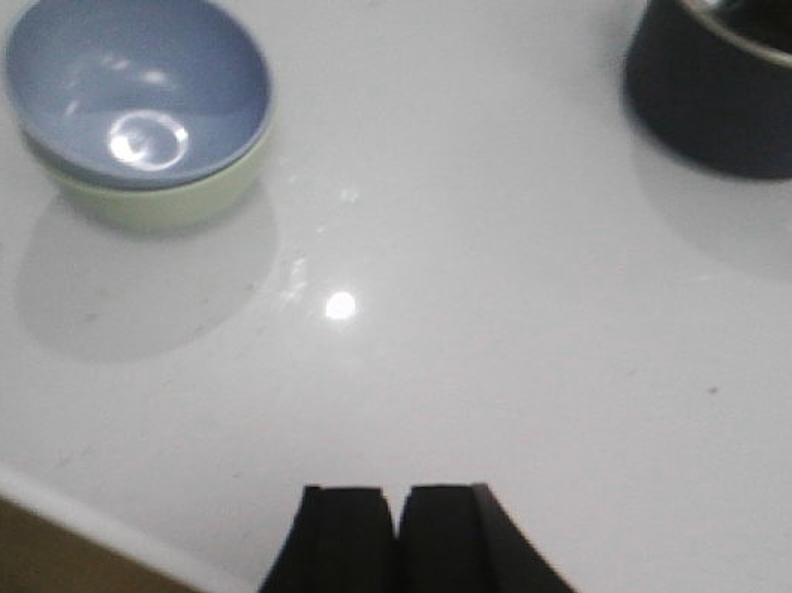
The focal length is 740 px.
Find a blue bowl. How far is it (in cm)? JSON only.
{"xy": [136, 93], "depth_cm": 44.0}
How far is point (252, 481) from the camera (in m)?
0.35
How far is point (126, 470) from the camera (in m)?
0.35
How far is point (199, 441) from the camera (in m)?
0.36
